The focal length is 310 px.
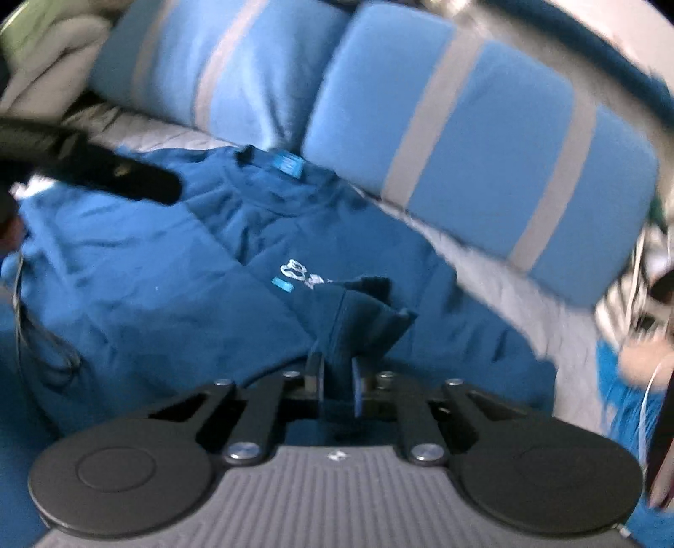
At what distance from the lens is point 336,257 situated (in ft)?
1.168

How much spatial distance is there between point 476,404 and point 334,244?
0.306 metres

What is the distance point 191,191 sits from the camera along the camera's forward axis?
34.8 cm

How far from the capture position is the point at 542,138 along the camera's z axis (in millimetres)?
329

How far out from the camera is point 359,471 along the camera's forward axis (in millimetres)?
50

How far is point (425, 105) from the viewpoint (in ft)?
1.225

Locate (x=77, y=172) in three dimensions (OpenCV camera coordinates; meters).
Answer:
(-0.109, -0.048, 0.093)

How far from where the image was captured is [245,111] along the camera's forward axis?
1.483 ft

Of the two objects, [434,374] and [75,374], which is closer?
[75,374]

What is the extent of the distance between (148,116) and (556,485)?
77.7 centimetres

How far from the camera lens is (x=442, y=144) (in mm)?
385

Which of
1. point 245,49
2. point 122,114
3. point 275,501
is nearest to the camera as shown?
point 275,501

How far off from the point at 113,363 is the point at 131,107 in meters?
0.623

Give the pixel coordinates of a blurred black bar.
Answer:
[105, 173]

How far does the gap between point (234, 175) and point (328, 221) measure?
0.144m

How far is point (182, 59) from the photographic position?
1.391 ft

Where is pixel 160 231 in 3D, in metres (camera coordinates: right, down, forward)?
(-0.177, -0.054, 0.281)

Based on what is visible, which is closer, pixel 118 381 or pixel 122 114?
pixel 118 381
